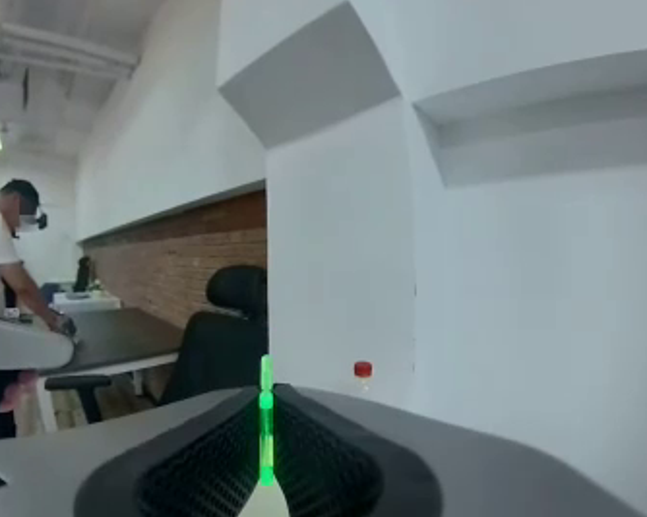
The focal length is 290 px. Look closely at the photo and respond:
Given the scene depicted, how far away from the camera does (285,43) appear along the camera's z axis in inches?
19.22

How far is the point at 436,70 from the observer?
490 mm

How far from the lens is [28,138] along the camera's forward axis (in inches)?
105.58

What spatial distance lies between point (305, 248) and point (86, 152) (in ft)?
13.865

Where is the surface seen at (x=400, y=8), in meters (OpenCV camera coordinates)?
(0.188, -0.528, 0.512)

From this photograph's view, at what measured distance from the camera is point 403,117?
0.516 metres

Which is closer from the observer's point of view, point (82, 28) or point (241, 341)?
point (241, 341)

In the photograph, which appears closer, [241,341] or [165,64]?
[241,341]

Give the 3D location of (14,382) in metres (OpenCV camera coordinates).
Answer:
(-0.247, 0.111, 0.152)

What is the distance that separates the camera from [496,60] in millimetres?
425

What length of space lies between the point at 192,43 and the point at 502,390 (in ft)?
5.821

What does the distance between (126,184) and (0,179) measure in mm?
3826

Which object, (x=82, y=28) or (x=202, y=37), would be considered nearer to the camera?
(x=202, y=37)

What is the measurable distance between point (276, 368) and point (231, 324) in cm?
34.5

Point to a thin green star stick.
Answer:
(264,425)

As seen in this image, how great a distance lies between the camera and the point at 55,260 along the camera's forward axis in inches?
139.55

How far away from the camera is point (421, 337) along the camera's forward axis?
0.533 m

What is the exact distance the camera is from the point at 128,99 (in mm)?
1780
